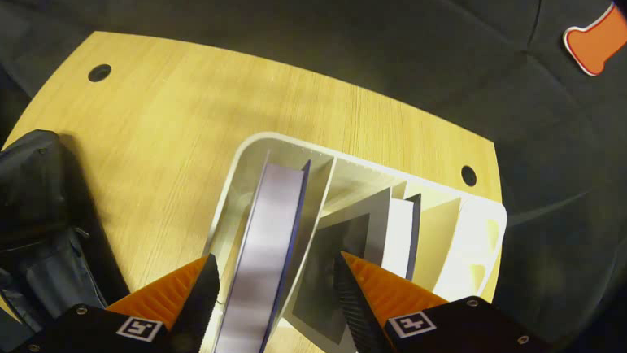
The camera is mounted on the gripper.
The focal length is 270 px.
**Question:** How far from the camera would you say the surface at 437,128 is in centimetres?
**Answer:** 53.1 centimetres

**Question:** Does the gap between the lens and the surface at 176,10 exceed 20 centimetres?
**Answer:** Yes

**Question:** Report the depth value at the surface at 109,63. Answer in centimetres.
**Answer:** 36.9 centimetres

